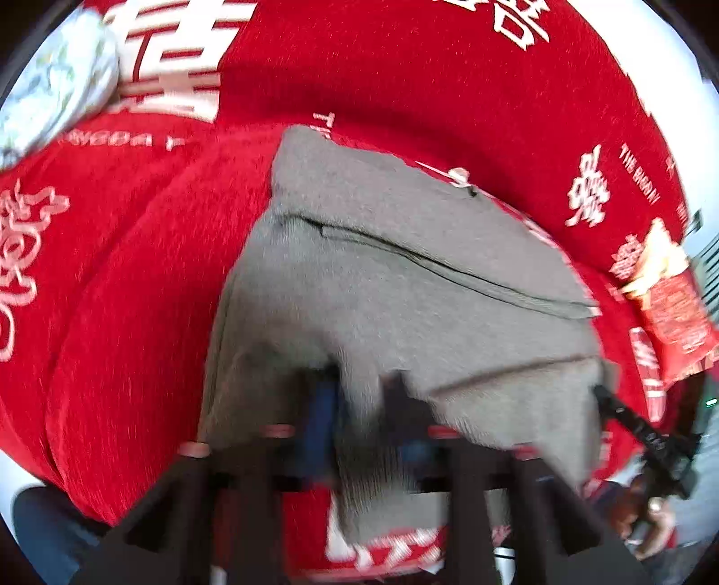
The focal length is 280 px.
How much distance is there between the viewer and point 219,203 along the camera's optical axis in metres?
0.187

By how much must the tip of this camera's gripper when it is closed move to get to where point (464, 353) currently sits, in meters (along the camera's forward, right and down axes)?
(0.044, 0.068, -0.004)

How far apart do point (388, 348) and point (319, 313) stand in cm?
4.4

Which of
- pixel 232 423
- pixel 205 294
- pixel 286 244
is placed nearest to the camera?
pixel 232 423

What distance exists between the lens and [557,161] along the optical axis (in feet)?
1.255

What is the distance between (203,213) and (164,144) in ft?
0.590

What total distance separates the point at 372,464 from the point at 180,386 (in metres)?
0.100

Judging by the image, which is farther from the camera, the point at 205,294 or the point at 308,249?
the point at 308,249

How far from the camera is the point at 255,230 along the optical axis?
162mm

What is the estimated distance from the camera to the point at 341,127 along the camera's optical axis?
1.230ft

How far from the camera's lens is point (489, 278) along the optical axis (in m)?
0.215

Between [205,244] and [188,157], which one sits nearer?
[205,244]

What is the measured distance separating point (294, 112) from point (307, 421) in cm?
43.5

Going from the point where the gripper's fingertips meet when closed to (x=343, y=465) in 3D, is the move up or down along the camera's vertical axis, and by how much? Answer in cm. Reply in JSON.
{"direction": "down", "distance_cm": 3.5}

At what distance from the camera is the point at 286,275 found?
0.157 meters

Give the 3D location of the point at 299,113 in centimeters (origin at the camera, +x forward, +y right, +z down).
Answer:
(34.8, -9.8, -30.1)

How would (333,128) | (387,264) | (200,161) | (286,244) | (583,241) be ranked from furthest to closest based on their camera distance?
(583,241)
(333,128)
(200,161)
(387,264)
(286,244)

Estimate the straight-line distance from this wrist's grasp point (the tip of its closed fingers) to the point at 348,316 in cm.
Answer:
4.1

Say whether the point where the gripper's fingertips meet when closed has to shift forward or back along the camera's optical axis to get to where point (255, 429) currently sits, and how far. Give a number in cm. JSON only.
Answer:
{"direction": "back", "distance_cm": 2.4}

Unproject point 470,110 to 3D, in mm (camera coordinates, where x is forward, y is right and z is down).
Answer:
(327, 168, -306)

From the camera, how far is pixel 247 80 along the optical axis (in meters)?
0.281

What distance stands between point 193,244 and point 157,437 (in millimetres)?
122

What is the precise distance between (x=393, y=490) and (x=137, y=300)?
175 millimetres

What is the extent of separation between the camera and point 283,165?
204 millimetres

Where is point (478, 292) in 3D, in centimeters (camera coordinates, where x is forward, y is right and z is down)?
(21.5, 9.7, -1.2)

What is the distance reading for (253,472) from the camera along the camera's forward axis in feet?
0.204

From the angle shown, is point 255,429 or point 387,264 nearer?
point 255,429
